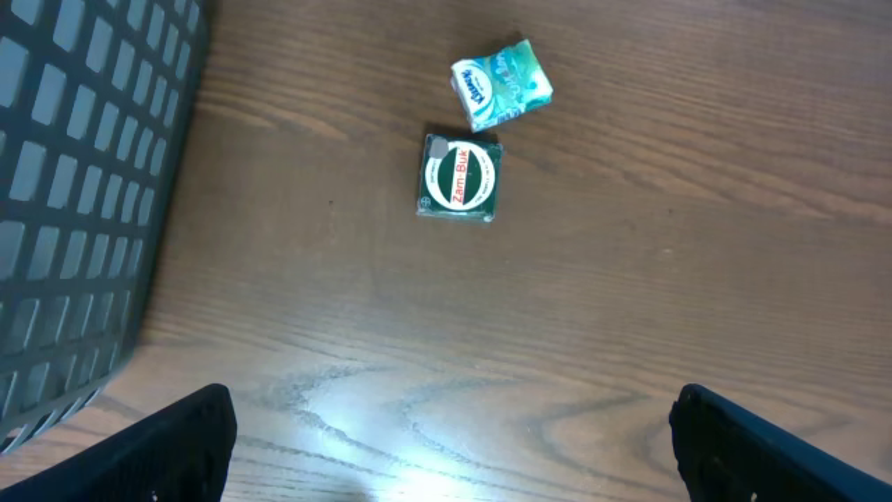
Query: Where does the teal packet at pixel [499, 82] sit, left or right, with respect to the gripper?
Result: right
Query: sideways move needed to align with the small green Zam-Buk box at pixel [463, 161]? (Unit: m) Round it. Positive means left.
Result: -0.01
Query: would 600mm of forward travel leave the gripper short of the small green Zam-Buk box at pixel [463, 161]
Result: no
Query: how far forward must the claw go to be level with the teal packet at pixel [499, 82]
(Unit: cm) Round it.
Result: 31
